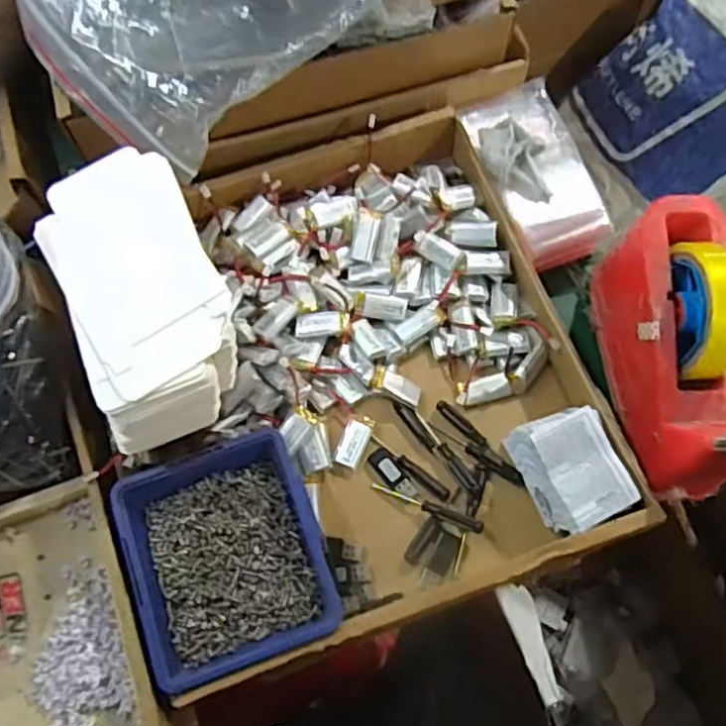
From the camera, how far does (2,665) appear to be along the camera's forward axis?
0.465m

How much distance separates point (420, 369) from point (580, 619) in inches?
29.64

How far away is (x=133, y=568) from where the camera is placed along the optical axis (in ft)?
1.435

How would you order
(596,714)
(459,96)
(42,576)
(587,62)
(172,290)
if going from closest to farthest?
(172,290), (42,576), (459,96), (596,714), (587,62)

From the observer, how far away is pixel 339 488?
511 millimetres

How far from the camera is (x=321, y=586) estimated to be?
439mm

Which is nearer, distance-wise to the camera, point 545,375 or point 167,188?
point 167,188

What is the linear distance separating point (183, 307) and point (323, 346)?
132mm

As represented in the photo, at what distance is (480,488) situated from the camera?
49.8 cm

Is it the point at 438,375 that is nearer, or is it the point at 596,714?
the point at 438,375

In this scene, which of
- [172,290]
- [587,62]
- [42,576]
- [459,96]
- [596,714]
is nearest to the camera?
[172,290]

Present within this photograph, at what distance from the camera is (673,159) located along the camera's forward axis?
43.09 inches

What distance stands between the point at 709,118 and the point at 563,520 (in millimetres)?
865

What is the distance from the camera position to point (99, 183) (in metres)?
0.459

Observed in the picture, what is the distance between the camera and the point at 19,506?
0.490 meters

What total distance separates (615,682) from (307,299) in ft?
2.628

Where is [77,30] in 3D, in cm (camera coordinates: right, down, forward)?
(-19.4, -22.7, 45.4)

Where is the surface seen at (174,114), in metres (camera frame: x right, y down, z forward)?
(-0.130, -0.172, 0.460)

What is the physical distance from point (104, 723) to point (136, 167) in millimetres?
380

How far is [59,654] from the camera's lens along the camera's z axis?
0.460 metres

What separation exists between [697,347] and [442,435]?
192 mm

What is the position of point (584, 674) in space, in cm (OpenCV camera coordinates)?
(34.2, 47.9, 101.8)

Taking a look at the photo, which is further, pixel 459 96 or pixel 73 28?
pixel 459 96
